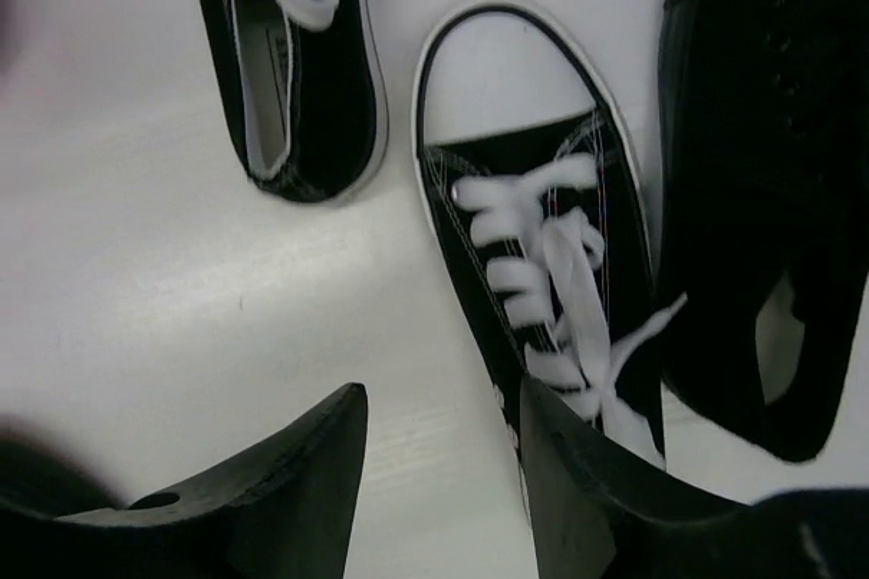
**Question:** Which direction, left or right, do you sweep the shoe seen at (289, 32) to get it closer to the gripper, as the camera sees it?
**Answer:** right

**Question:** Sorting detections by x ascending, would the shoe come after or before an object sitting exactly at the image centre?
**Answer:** before

